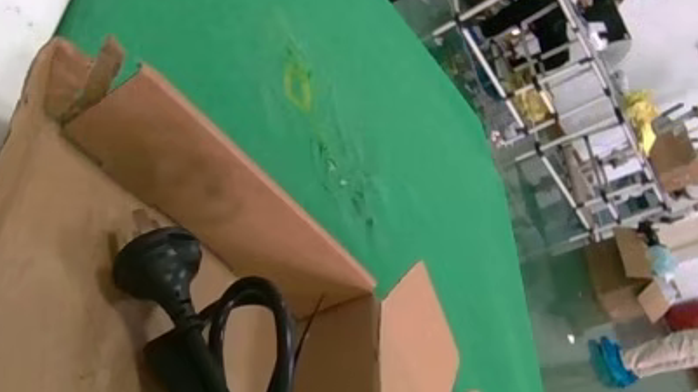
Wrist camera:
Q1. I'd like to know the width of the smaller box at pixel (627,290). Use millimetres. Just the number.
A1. 405

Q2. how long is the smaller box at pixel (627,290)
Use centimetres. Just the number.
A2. 60.4

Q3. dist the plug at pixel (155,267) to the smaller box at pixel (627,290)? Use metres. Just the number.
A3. 5.305

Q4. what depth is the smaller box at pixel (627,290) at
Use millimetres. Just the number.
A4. 4835

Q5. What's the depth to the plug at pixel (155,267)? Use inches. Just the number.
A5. 10.7

